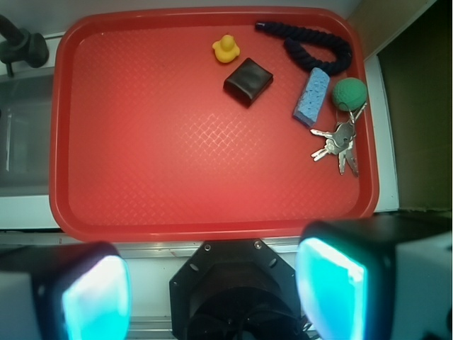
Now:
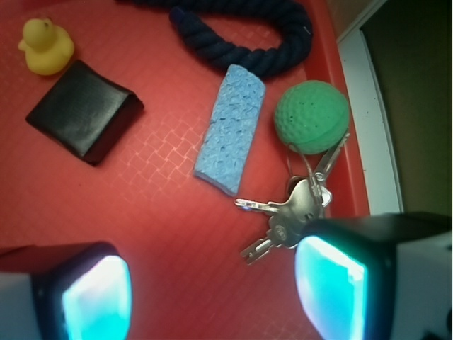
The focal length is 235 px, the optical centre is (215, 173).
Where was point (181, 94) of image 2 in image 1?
[287, 79]
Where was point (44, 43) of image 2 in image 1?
[230, 47]
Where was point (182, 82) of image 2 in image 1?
[288, 73]
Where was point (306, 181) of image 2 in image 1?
[344, 124]
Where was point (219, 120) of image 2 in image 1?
[309, 90]
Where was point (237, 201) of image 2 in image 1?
[311, 130]
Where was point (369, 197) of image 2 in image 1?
[375, 139]
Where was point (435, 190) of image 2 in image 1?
[409, 135]
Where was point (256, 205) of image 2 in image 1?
[320, 133]
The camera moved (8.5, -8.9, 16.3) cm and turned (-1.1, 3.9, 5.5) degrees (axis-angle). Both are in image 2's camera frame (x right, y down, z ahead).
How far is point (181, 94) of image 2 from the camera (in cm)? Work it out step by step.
In image 1: (287, 79)
Lens distortion: small
Corrected for the turn = (287, 79) rotated by (1.1, -3.9, -5.5) degrees = (261, 70)
Parallax in x = 261 - 181 = 80 px
Pixels from centre = 261 - 215 = 46 px
Depth = (focal length * move right - pixels from centre * move ahead) / parallax = (235 * 8.5 - 46 * 16.3) / 80 = (1997.5 - 749.8) / 80 = 1247.7 / 80 = 15.6 cm
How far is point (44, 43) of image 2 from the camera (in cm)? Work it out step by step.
In image 1: (230, 47)
Lens distortion: too large to triangulate
Depth: about 12.7 cm
